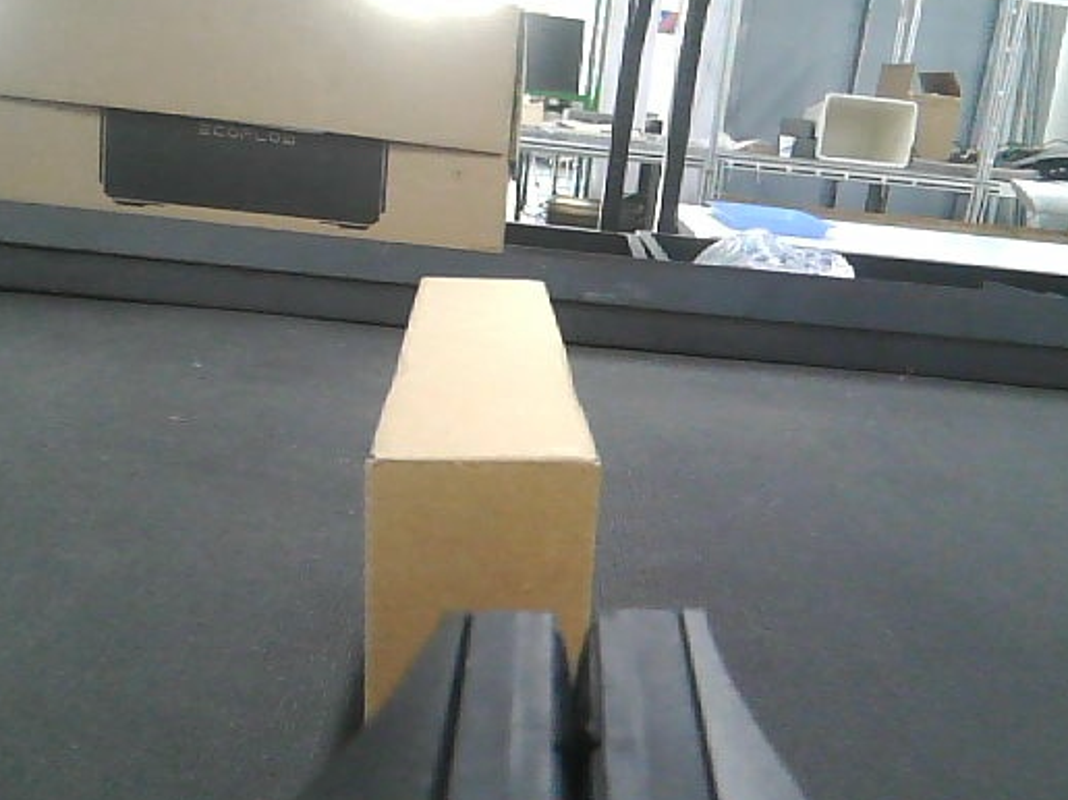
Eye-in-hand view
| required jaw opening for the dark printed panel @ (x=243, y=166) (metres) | 0.076 |
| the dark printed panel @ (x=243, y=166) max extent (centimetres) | 24.7 |
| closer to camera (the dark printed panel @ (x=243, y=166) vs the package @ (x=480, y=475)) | package |
